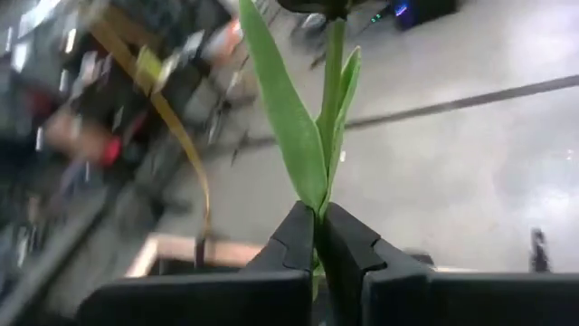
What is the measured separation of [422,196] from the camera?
1429 millimetres

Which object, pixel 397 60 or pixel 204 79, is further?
pixel 204 79

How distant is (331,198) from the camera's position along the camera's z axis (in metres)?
1.73

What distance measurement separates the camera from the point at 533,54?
160.3 centimetres

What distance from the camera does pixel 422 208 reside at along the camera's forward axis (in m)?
1.39

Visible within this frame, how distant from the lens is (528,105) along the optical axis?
1.43 meters

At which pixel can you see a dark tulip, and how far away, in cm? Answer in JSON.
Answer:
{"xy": [303, 136], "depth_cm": 9.9}

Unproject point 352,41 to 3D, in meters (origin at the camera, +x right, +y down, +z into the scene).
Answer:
(0.563, -1.199, 2.882)

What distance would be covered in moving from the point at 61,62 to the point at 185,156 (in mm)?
1463

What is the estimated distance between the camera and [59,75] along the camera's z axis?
283.5 cm

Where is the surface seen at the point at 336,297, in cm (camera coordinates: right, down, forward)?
(1.1, 3.7, 8.0)

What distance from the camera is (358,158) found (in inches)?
71.80

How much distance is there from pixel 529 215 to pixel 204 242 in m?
1.20

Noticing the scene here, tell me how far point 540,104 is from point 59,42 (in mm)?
3855

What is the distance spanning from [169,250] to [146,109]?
1806 mm

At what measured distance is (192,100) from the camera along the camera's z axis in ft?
12.48

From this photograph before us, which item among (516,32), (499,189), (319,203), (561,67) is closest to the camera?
(319,203)

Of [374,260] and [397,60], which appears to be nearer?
[374,260]
